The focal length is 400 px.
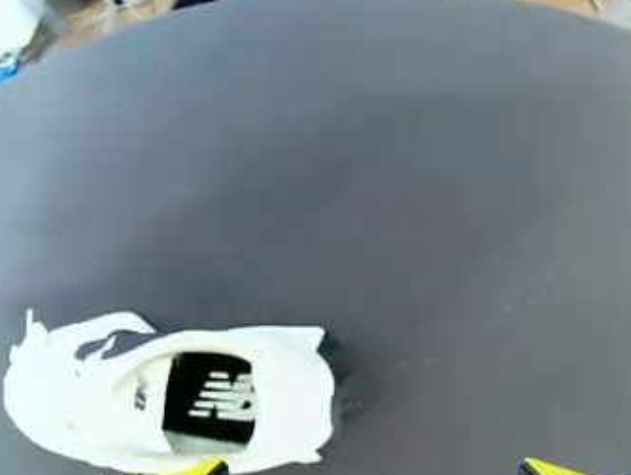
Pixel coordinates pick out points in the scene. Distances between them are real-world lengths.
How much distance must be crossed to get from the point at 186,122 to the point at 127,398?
24.0 centimetres

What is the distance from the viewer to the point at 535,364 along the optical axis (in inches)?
9.65

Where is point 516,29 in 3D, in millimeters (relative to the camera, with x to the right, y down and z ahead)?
(187, -221, 328)

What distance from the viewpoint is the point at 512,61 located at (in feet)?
1.040

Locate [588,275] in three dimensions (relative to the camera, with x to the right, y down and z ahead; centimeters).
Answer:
(20.9, 2.1, 25.7)

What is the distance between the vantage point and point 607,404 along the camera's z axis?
0.226 metres

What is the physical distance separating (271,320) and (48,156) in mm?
318

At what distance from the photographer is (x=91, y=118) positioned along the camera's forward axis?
14.32 inches

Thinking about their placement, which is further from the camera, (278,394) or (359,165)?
(359,165)

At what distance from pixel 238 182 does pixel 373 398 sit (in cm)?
19.2

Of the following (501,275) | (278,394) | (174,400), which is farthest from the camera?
(501,275)

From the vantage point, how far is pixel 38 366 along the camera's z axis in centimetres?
22.8

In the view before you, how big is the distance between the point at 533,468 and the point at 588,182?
0.939ft

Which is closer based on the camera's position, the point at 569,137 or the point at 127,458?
the point at 127,458

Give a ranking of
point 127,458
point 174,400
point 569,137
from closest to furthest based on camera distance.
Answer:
point 127,458, point 174,400, point 569,137

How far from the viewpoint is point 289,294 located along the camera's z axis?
284 mm

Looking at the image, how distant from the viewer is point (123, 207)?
0.326m

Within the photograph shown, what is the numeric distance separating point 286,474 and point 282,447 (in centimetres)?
11.3

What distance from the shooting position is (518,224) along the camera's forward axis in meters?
0.275

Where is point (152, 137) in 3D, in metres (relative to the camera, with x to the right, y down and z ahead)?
(-0.151, -0.096, 0.341)

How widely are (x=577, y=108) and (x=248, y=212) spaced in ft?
0.990

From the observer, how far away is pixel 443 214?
285 millimetres
